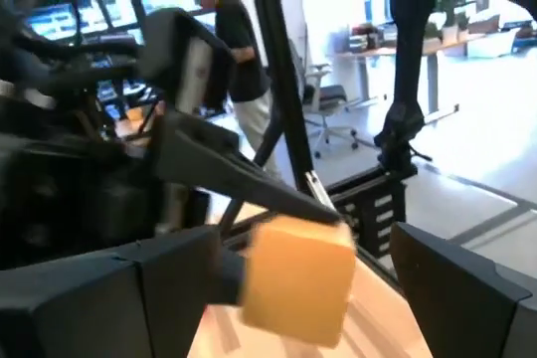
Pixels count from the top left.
I need the distance between the fingertips and the block at pixel (x=300, y=253).
=> 1.2 centimetres
